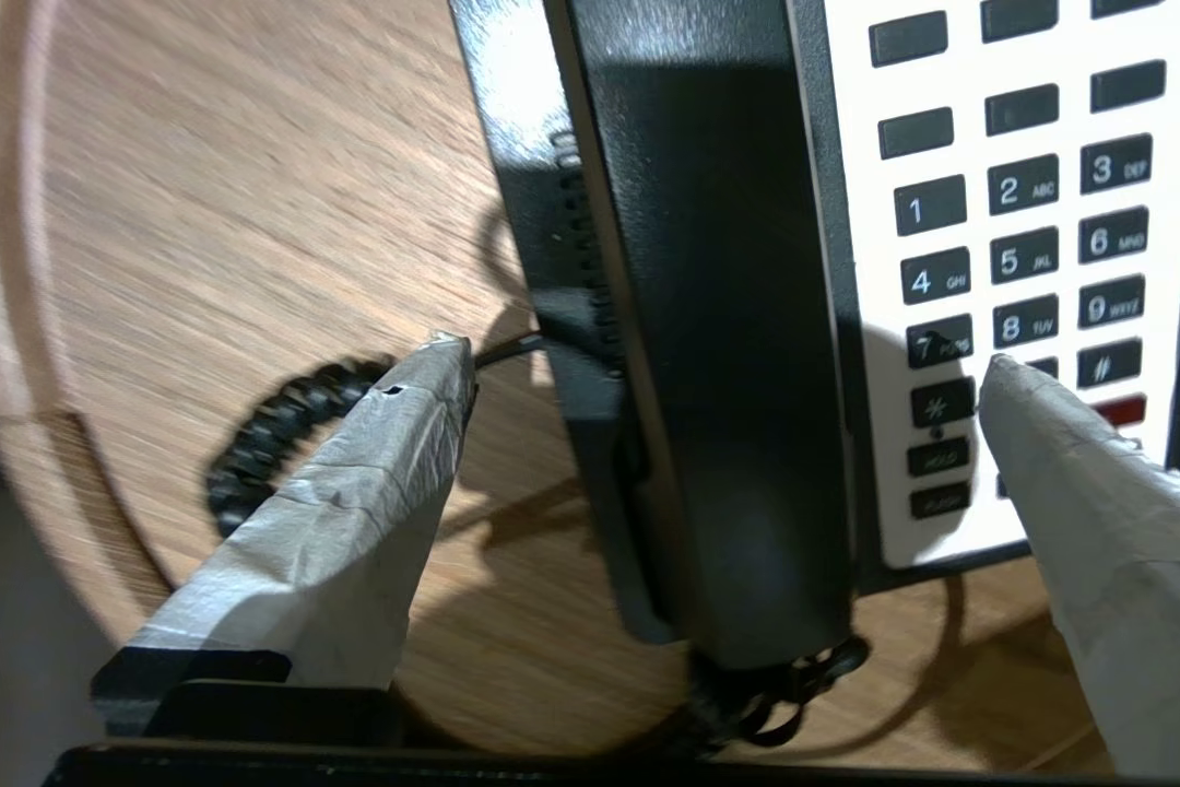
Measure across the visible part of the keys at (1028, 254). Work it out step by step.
True span ≈ 1.6 cm
Edges: (991, 263), (1058, 248)
Span in the image = sqrt((1058 - 991)^2 + (263 - 248)^2) = 69 px
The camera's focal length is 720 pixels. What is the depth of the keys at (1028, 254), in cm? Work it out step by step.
Distance from the camera = focal length * true span / span in the image = 720 * 1.6 / 69 = 16.7 cm
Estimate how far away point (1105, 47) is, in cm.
15.3
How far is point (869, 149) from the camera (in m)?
0.16
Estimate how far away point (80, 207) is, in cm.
18.1
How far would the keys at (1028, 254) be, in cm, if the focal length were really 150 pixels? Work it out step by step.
Distance from the camera = focal length * true span / span in the image = 150 * 1.6 / 69 = 3.5 cm
